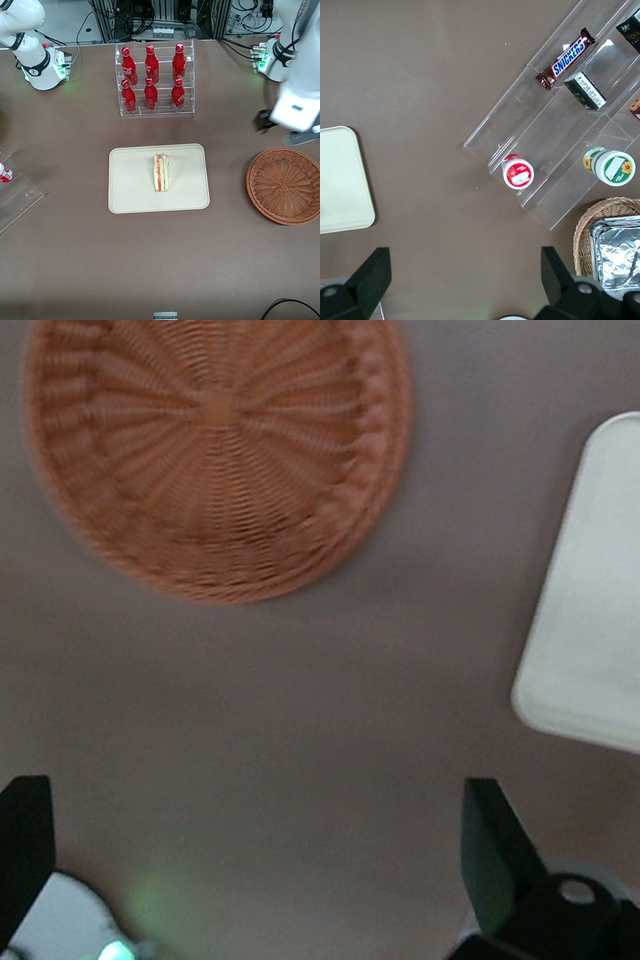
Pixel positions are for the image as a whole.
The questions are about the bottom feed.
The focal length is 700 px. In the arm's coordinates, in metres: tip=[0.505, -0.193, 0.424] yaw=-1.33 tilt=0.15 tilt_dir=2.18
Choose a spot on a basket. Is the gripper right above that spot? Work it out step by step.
Basket: at (218, 392)
Going straight down, the gripper lands at: (366, 527)
Gap right in the picture: about -0.120 m
Gap up in the picture: about 0.099 m
Picture right, in the arm's axes = (cos(yaw), sin(yaw)) = (cos(-1.33), sin(-1.33)) = (0.238, -0.971)
Picture up, in the arm's axes = (-sin(yaw), cos(yaw)) = (0.971, 0.238)
Move = gap right * picture right + gap up * picture up = -0.120 * (0.238, -0.971) + 0.099 * (0.971, 0.238) = (0.068, 0.140) m
New position = tip + move = (0.505, -0.193) + (0.068, 0.140) = (0.573, -0.053) m
Distance to move = sqrt(0.068^2 + 0.140^2) = 0.156 m
Lined up (within 0.02 m)? 0.156 >= 0.02, so no
